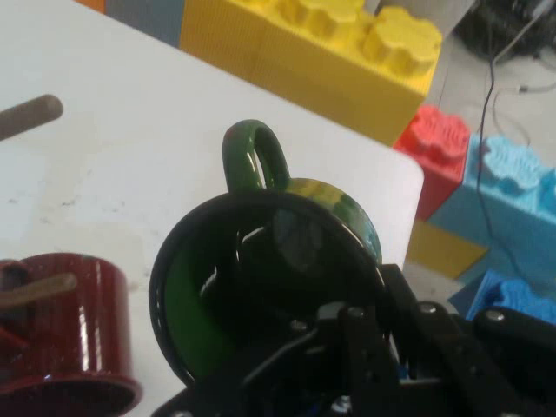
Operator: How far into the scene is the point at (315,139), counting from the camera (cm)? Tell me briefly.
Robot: Depth: 62.4 centimeters.
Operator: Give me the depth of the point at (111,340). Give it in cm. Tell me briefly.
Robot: Around 32.6 centimeters.
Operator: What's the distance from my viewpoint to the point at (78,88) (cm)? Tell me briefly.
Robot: 57.2 centimeters or so.
